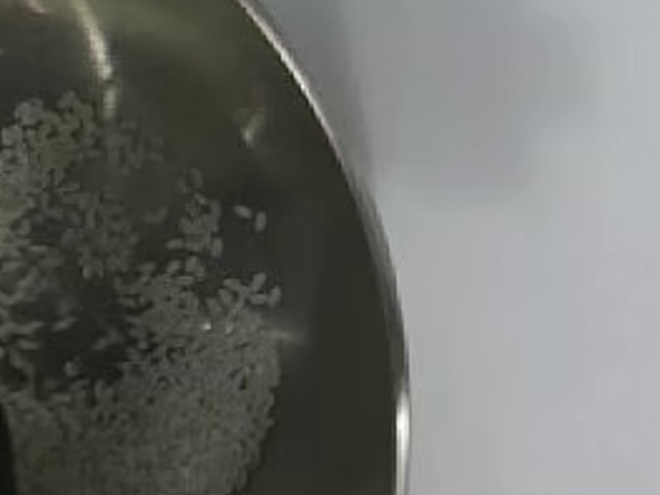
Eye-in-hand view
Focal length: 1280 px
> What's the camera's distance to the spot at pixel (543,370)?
approximately 301 millimetres
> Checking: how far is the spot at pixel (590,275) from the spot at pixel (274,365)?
approximately 76 millimetres
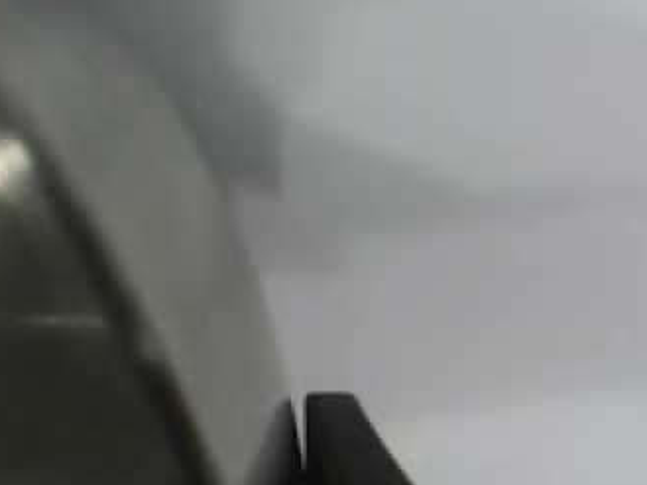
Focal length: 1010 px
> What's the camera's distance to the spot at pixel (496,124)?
approximately 167 millimetres
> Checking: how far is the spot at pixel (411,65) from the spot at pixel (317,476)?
approximately 87 millimetres
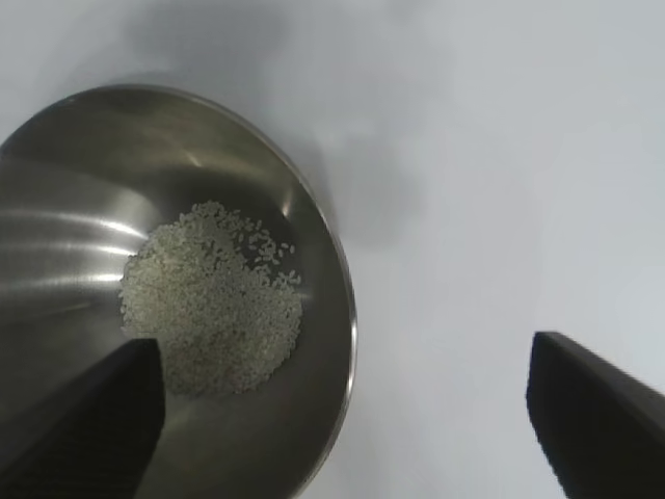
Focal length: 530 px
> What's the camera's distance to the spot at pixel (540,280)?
approximately 288 millimetres
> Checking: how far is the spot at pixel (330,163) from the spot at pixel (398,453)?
approximately 168 millimetres
